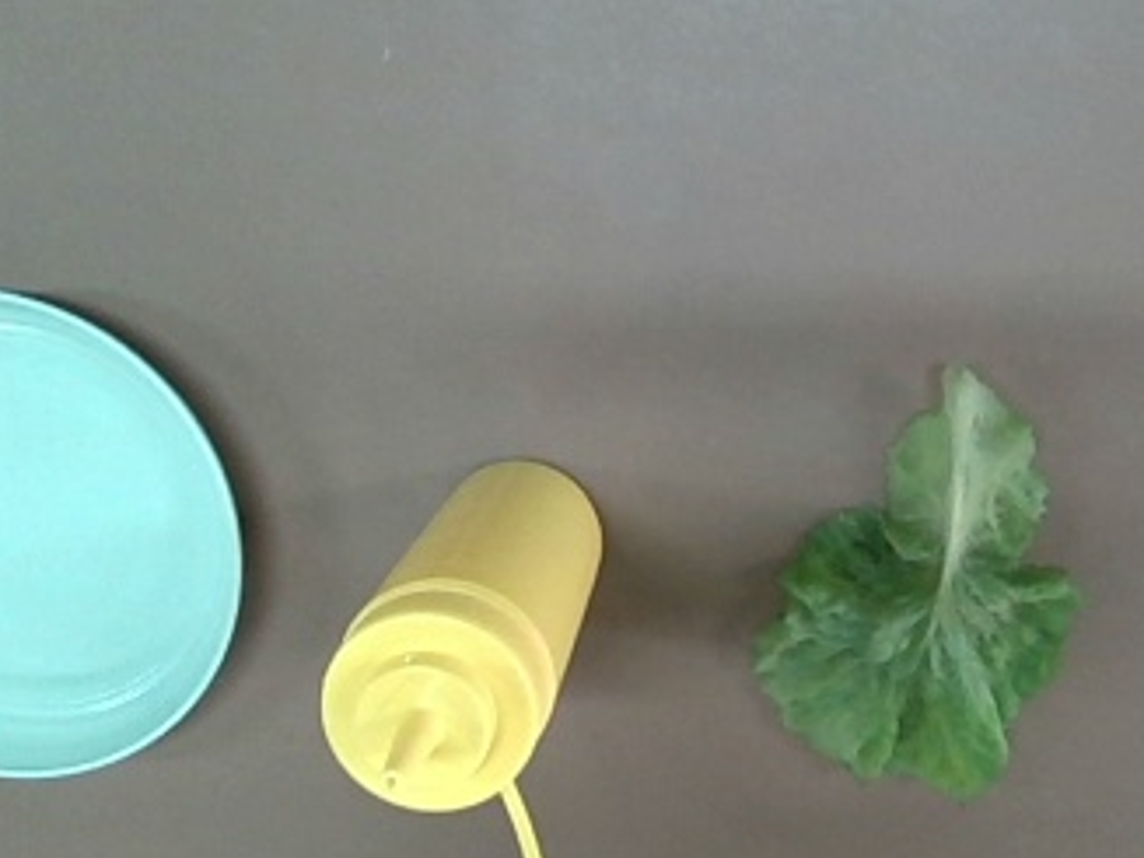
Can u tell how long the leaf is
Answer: About 6.0 inches
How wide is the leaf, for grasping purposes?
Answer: About 4.3 inches
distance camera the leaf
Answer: About 20.8 inches
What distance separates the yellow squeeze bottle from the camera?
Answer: About 14.6 inches
